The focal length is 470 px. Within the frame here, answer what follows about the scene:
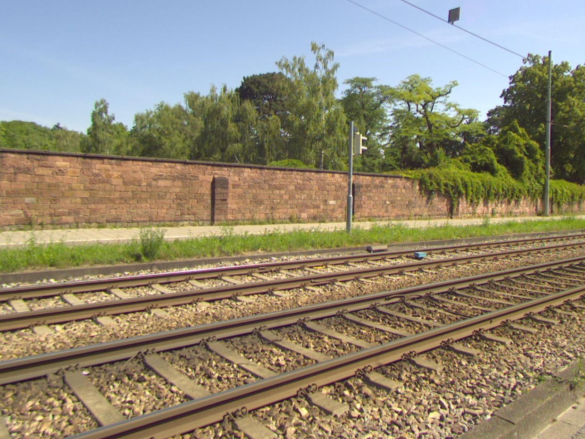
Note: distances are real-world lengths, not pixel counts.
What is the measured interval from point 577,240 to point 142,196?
15.6 metres

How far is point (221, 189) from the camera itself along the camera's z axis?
15959 mm

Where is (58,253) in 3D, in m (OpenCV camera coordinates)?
(-4.01, 0.55, 8.07)

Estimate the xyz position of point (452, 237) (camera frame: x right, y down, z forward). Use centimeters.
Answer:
(501, 55, 1468)

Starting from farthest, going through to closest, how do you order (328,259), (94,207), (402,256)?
(94,207) > (402,256) > (328,259)

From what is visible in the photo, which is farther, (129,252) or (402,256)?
(402,256)

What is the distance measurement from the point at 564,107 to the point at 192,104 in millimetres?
45553

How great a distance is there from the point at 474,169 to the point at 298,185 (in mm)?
15893

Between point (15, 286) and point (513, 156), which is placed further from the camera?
point (513, 156)

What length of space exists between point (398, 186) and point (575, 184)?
80.2 feet

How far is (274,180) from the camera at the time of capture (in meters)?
17.5

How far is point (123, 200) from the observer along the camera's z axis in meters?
14.0

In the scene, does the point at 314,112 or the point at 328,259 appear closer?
the point at 328,259

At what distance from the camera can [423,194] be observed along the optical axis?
77.5 feet

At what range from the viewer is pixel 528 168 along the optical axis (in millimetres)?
31052

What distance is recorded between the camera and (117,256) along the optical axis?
27.4 ft

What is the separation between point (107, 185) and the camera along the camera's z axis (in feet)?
44.8

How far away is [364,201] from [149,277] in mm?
14402

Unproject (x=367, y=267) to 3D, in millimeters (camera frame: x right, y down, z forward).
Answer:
(1580, 962, 9869)

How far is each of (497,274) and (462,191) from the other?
18.1 metres

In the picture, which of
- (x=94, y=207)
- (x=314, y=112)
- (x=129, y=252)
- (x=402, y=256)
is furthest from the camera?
(x=314, y=112)

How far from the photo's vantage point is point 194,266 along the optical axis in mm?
8887

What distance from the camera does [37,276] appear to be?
725 cm
